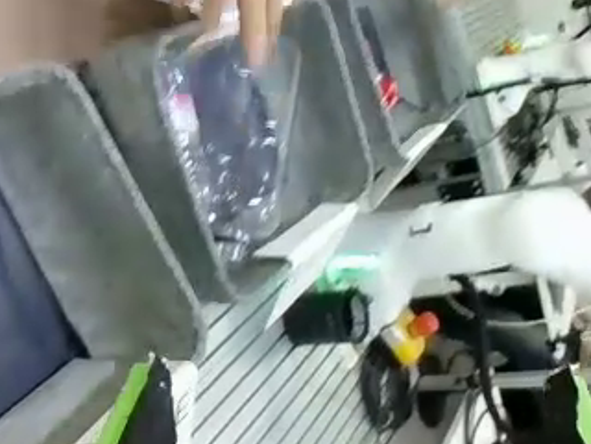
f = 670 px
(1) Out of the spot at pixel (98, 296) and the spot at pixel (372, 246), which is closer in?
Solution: the spot at pixel (98, 296)
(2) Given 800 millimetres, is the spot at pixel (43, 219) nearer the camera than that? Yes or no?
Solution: yes
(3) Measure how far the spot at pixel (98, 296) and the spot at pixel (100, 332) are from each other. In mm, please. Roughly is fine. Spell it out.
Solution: twenty-seven millimetres
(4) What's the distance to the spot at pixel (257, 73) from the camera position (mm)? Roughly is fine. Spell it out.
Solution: seven hundred three millimetres
